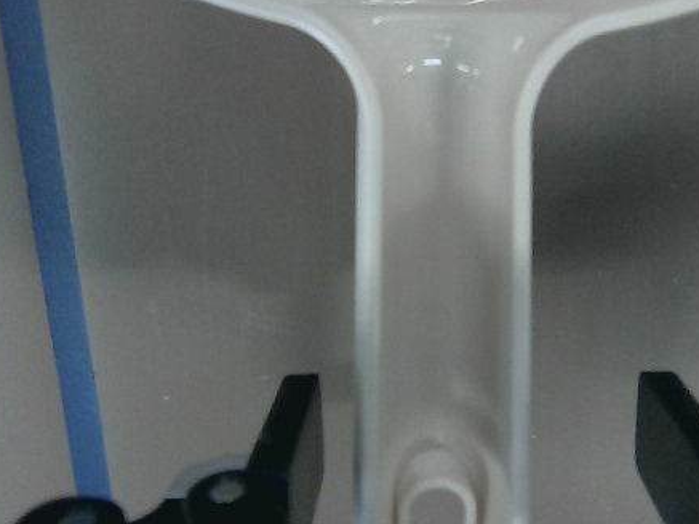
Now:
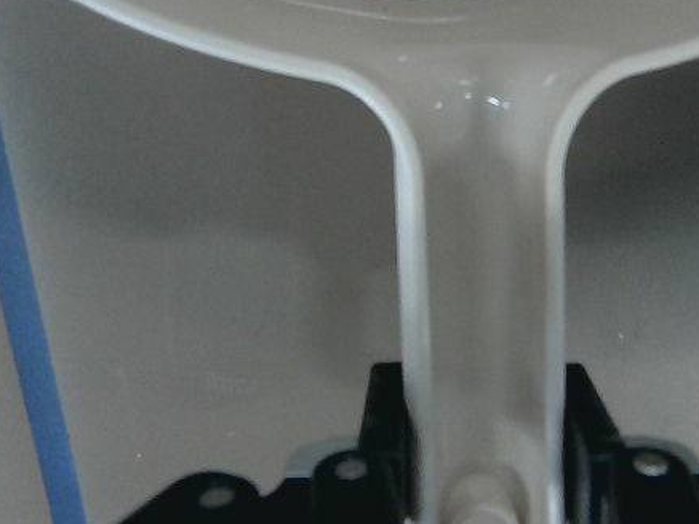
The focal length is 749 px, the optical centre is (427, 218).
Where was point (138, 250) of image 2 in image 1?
[176, 170]
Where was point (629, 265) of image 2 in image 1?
[684, 203]
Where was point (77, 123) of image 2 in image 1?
[121, 33]
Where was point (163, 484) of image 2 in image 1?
[191, 430]
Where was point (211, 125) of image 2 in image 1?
[256, 38]
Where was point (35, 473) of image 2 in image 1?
[59, 412]
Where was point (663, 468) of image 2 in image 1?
on the gripper
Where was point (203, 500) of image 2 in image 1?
on the gripper
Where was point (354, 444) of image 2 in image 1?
on the gripper
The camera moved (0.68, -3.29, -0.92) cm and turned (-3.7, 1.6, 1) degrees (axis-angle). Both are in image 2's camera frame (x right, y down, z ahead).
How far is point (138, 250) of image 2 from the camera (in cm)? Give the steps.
Same point in image 1: (176, 170)
Lens distortion: small
Corrected for the turn = (176, 170) rotated by (3.7, -1.6, -1) degrees = (150, 125)
Parallax in y = 125 - 250 = -125 px
Pixels from centre = 125 - 218 = -93 px
Depth = (focal length * move down - pixels from centre * move ahead) / parallax = (749 * (-3.29) - (-93) * (-0.92)) / (-125) = (-2464.21 - 85.56) / (-125) = -2549.77 / (-125) = 20.4 cm
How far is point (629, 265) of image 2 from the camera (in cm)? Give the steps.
Same point in image 1: (684, 203)
Lens distortion: small
Corrected for the turn = (684, 203) rotated by (3.7, -1.6, -1) degrees = (661, 151)
Parallax in y = 151 - 265 = -114 px
Pixels from centre = 151 - 218 = -67 px
Depth = (focal length * move down - pixels from centre * move ahead) / parallax = (749 * (-3.29) - (-67) * (-0.92)) / (-114) = (-2464.21 - 61.64) / (-114) = -2525.85 / (-114) = 22.2 cm
